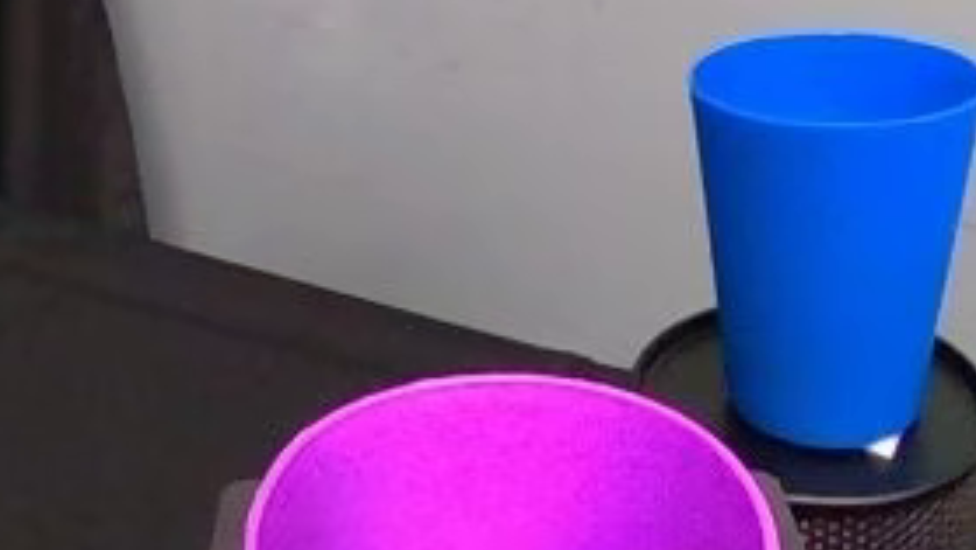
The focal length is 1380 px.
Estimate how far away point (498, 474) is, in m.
0.160
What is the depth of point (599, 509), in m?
0.158
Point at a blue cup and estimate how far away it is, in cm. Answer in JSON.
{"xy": [834, 134], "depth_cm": 27.6}
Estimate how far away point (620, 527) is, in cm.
15.7
